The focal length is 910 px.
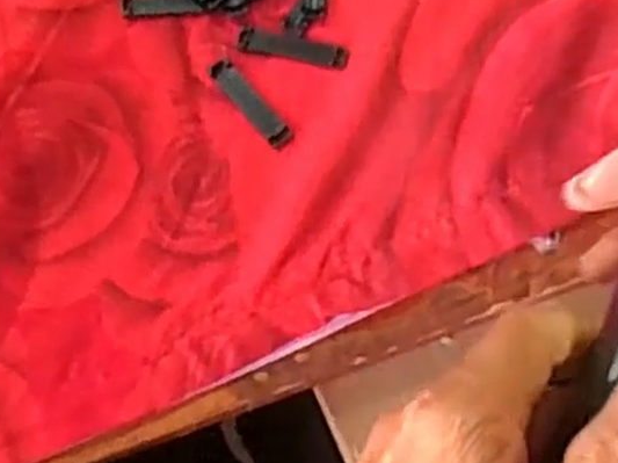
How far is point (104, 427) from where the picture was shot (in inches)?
12.96

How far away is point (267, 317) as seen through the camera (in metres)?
0.341

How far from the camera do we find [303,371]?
33.8 centimetres

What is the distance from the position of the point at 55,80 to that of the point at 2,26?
0.032 m

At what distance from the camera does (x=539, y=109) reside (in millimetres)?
367

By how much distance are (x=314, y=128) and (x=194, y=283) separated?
7.9 cm

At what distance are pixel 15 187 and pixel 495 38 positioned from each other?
0.203 m

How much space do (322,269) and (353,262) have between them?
1.2 cm

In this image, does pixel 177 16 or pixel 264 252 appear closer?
pixel 264 252

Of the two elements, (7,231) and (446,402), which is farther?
(7,231)

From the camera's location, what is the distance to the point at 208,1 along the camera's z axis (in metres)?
0.387

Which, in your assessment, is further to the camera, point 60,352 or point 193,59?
point 193,59

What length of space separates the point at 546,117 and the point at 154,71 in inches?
6.35

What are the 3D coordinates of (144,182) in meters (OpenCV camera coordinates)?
(-0.065, -0.019, 0.364)

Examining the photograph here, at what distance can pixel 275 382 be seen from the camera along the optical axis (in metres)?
0.337

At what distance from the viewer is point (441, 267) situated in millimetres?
348

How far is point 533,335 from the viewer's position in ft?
0.800

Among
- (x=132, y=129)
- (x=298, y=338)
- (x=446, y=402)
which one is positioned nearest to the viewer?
(x=446, y=402)

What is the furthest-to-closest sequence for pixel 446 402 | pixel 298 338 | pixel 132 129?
pixel 132 129, pixel 298 338, pixel 446 402

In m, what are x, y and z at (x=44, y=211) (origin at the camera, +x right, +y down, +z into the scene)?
(-0.102, -0.008, 0.356)

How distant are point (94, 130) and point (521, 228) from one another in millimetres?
174

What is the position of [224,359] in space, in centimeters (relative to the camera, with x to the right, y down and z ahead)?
(-3.1, 4.7, 33.4)

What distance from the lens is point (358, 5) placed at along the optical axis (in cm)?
38.5
